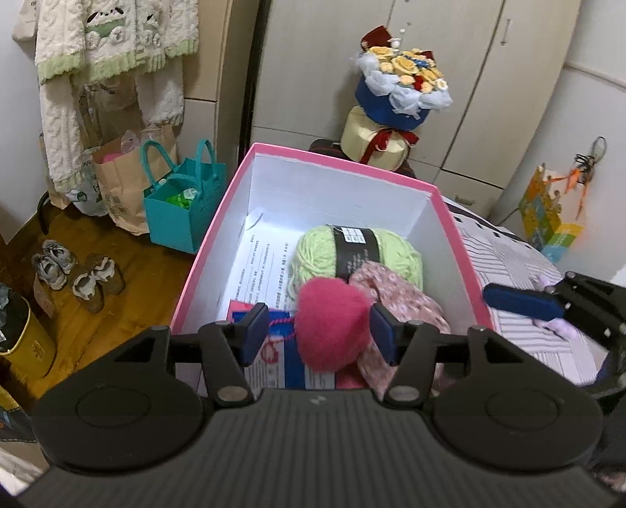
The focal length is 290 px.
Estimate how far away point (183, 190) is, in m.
0.915
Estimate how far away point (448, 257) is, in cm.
25.2
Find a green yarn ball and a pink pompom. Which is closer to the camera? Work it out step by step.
Green yarn ball: pixel (316, 249), depth: about 25.5 cm
Pink pompom: pixel (331, 321), depth: about 17.2 cm
Comparison: 17.2 < 25.5
Answer: pink pompom
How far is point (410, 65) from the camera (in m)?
0.577
